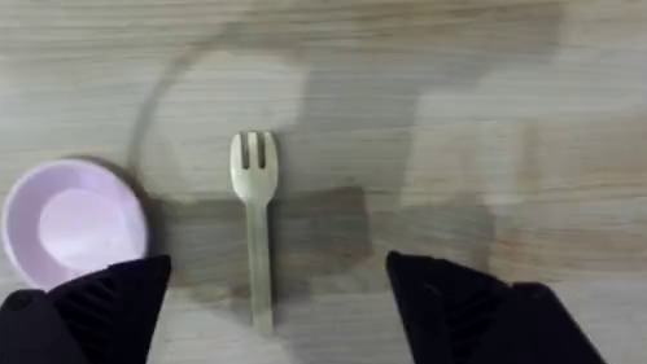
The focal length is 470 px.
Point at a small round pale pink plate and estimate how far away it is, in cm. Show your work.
Pixel: (74, 215)
Opposite edges: (2, 241), (135, 195)
Size in pixels = √((135 - 2)² + (241 - 195)²) = 141 px
Physical size ≈ 7.7 cm
Distance = focal length · physical size / size in pixels = 470 · 7.7 / 141 = 25.7 cm
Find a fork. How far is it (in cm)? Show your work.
Pixel: (256, 170)
Opposite edges: (254, 132), (254, 328)
Size in pixels = 328 - 132 = 196 px
Physical size ≈ 10.9 cm
Distance = focal length · physical size / size in pixels = 470 · 10.9 / 196 = 26.1 cm
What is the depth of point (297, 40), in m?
0.239
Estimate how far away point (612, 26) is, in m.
0.234
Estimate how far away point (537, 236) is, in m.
0.256
